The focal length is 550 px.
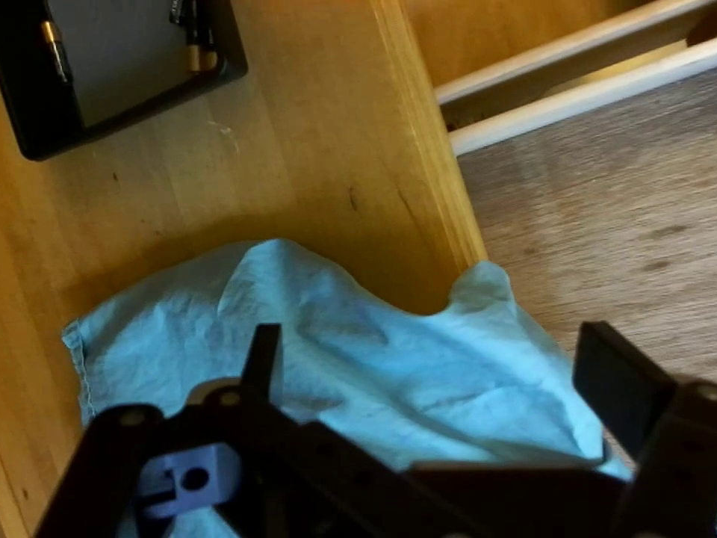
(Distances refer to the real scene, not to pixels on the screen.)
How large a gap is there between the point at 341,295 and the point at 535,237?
0.20 metres

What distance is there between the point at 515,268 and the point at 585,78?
149 millimetres

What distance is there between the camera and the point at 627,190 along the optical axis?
0.40 metres

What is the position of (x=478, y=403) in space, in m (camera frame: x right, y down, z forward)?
(0.060, 0.068, 0.278)

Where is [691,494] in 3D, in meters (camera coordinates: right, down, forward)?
(0.048, 0.033, 0.082)

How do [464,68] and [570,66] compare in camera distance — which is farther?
[464,68]

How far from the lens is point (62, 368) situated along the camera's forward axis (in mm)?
443

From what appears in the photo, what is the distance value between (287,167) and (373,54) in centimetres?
8.6

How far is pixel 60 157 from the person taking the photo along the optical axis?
1.347ft

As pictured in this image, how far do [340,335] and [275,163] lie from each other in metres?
0.13

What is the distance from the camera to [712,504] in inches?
3.15

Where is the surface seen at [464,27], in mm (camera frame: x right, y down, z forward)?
(86, -196, 452)

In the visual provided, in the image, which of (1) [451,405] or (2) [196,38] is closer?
(1) [451,405]

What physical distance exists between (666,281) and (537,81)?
0.569 feet

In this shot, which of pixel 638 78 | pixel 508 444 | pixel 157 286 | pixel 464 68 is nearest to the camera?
pixel 508 444

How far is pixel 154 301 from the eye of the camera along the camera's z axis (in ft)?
1.14

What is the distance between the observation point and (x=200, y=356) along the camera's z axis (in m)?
0.34

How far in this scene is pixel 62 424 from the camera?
453mm

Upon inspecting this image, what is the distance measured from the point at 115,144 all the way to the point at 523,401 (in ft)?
1.06

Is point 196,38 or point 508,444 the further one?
point 196,38

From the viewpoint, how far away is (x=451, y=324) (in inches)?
9.73

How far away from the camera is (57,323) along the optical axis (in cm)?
43.6

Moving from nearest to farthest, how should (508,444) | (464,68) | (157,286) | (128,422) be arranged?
(128,422), (508,444), (157,286), (464,68)
